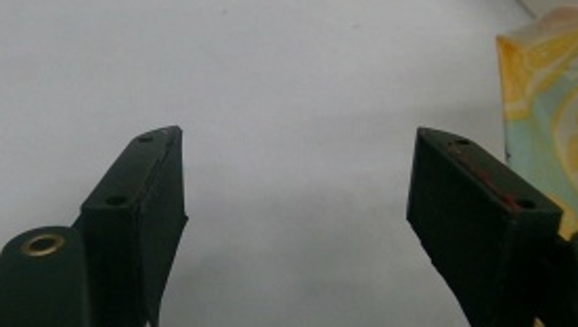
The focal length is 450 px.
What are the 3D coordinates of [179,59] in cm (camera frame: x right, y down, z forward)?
(-3.8, -3.6, 15.3)

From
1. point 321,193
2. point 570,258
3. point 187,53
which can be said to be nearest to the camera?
point 570,258

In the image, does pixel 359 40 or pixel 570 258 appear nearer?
pixel 570 258

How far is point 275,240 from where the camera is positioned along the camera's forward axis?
12.0 cm

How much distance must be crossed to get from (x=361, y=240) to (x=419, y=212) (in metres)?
0.030

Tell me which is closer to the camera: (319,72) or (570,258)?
(570,258)

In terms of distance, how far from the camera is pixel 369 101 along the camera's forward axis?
0.508ft

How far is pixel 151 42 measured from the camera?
156 millimetres

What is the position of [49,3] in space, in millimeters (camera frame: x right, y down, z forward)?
(-91, -61, 161)

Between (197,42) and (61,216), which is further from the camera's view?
(197,42)

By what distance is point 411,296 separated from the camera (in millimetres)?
117

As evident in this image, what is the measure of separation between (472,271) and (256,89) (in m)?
0.092

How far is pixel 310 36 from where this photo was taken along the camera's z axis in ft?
0.558

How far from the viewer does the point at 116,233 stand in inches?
2.63

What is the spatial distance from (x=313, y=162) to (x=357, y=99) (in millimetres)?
32

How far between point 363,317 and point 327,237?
0.071ft

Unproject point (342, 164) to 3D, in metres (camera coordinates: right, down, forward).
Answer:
(0.016, 0.000, 0.138)

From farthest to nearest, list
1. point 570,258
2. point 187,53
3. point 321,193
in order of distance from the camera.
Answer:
point 187,53
point 321,193
point 570,258

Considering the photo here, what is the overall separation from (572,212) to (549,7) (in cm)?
10.3

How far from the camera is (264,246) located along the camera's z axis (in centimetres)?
11.9

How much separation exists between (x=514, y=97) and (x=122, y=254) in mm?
101

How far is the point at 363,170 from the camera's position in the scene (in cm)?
13.7

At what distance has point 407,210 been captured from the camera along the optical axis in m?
0.119
